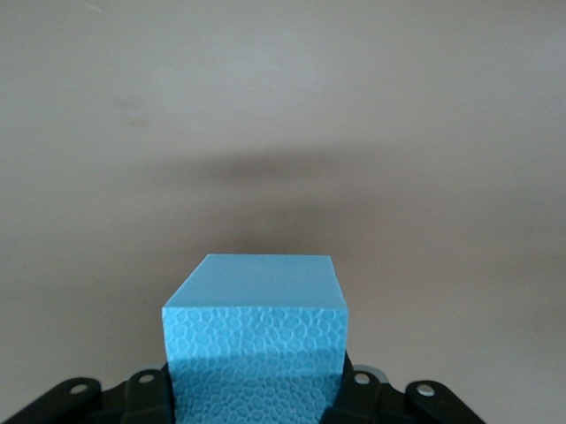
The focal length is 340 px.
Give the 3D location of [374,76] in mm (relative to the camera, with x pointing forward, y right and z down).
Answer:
(336, 87, -138)

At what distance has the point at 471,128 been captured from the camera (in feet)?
1.18

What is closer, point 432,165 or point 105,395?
point 105,395

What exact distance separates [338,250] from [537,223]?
240 mm

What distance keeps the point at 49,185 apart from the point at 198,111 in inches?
6.67

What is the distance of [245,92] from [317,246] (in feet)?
0.59

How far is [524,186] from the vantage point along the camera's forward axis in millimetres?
386

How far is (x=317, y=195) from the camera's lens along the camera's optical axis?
36.9cm

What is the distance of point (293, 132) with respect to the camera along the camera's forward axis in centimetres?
34.6

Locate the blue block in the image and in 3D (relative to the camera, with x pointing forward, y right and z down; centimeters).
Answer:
(257, 339), at (11.2, -0.9, 4.1)

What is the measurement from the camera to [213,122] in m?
0.34

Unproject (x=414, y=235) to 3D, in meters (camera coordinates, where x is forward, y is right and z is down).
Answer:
(0.393, 0.148, 0.023)

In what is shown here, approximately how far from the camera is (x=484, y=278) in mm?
418

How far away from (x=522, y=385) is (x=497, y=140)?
13.91 inches

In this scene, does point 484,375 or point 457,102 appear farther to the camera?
point 484,375

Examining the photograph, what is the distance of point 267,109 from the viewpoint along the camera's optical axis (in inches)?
13.27

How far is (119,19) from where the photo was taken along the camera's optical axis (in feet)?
0.99

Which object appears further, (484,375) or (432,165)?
(484,375)
